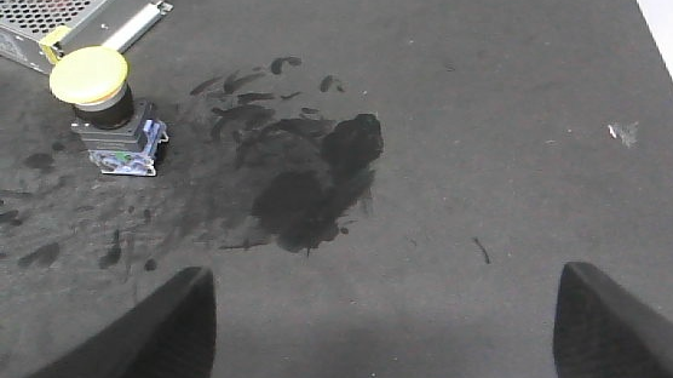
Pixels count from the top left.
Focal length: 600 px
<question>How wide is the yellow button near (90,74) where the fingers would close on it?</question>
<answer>3.8 cm</answer>
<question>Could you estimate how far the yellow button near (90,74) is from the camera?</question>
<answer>31.4 cm</answer>
